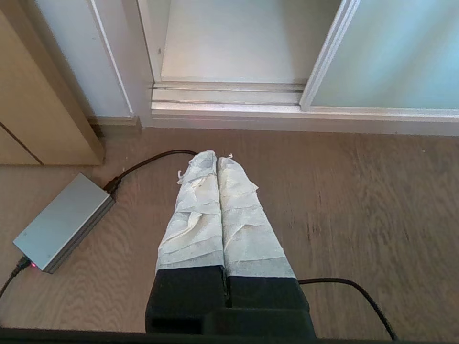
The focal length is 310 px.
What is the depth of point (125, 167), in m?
0.804
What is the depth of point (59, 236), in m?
0.675
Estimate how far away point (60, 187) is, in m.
0.787
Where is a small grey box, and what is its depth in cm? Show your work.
Pixel: (52, 234)
Endpoints: (30, 259), (98, 186)
Apparent size = sqrt((98 - 30)^2 + (259 - 186)^2) = 100 px
True size: about 20.8 cm
Depth = focal length * true size / apparent size = 310 * 20.8 / 100 = 64.5 cm
